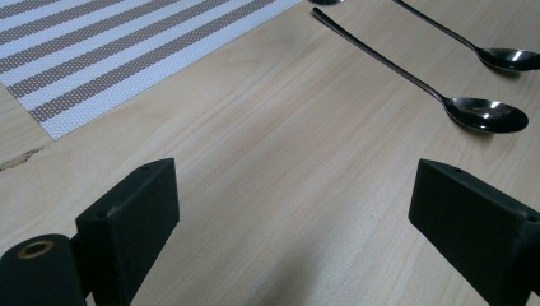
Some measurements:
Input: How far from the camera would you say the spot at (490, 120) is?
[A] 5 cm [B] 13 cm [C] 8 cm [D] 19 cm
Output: [D]
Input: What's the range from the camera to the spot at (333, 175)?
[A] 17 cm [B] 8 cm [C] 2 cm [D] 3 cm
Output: [A]
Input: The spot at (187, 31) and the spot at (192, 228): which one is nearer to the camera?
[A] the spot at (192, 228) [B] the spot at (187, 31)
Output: [A]
